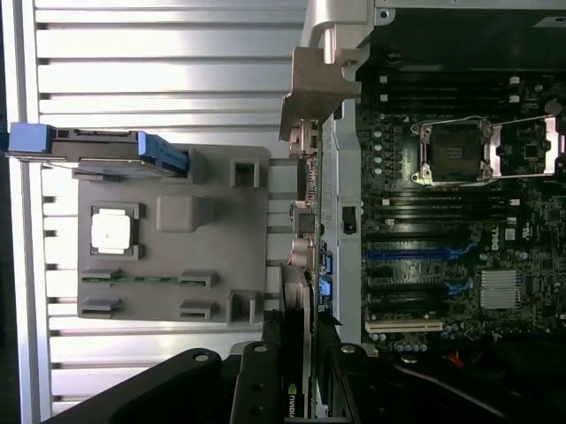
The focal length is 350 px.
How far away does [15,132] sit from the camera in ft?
0.810

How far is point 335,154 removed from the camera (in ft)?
0.815

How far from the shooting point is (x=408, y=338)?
15.84 inches

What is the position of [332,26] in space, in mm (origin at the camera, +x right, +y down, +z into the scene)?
(36, -134, 245)

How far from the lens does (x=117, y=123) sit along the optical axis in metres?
0.406

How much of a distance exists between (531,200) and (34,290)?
600 mm

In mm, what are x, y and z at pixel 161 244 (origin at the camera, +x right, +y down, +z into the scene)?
(-141, 33, 406)

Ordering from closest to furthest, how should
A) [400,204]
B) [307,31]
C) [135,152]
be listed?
[135,152] → [307,31] → [400,204]

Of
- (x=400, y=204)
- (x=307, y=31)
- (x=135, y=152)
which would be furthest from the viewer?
(x=400, y=204)

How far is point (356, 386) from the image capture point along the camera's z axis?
0.086 m

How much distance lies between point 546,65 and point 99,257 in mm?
543

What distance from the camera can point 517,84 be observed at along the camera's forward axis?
0.379 m

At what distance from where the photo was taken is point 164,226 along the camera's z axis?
0.266 meters

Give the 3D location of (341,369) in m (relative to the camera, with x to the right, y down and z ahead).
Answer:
(0.017, 0.043, 0.096)

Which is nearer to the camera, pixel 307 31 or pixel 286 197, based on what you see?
pixel 307 31

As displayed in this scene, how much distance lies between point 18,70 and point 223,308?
1.206ft

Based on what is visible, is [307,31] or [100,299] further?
[100,299]

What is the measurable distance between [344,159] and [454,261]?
0.789ft

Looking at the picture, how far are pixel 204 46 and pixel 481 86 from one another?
32.1 cm

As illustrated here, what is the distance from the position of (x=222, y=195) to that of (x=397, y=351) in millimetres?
271

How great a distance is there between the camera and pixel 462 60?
0.368 m

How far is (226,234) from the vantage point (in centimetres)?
41.0

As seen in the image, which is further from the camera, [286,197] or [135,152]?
[286,197]
